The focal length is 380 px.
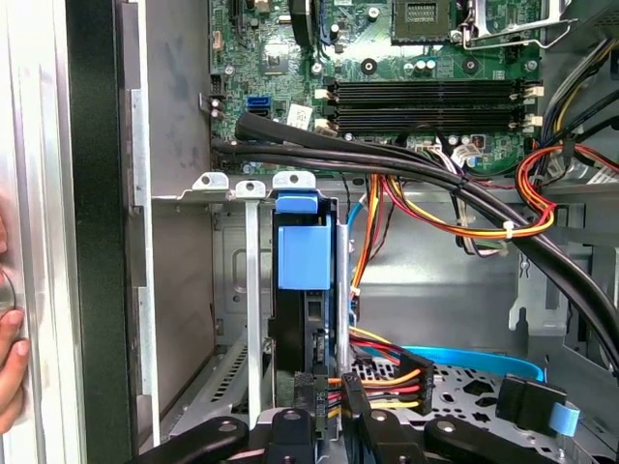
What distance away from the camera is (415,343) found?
0.316 metres

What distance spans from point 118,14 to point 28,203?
25.8 centimetres

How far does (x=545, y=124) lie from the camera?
10.88 inches

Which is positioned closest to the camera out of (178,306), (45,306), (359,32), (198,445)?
(198,445)

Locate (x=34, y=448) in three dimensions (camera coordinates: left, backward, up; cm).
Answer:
(24.6, -33.8, -18.9)

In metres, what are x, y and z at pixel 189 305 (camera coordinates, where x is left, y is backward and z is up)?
(0.080, -0.254, -0.046)

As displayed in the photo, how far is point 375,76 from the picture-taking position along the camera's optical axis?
28.6 cm

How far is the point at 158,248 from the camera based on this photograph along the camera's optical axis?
0.209 metres

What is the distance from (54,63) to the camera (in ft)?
1.037

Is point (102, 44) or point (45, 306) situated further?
point (45, 306)

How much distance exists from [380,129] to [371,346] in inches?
6.27

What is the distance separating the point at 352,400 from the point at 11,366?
13.42 inches

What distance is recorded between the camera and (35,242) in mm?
327

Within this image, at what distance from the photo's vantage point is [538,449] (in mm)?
198

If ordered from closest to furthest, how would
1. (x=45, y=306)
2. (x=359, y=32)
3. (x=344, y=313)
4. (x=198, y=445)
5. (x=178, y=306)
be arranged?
(x=198, y=445) < (x=344, y=313) < (x=178, y=306) < (x=359, y=32) < (x=45, y=306)

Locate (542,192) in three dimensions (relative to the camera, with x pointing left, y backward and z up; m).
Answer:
(-0.165, -0.268, 0.031)

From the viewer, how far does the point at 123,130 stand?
14.3cm

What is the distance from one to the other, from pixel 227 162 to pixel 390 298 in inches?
6.61

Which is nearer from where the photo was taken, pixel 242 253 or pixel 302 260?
pixel 302 260

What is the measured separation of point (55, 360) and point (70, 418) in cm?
5.3

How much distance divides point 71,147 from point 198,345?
0.548 ft

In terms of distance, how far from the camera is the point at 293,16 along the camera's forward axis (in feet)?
0.743
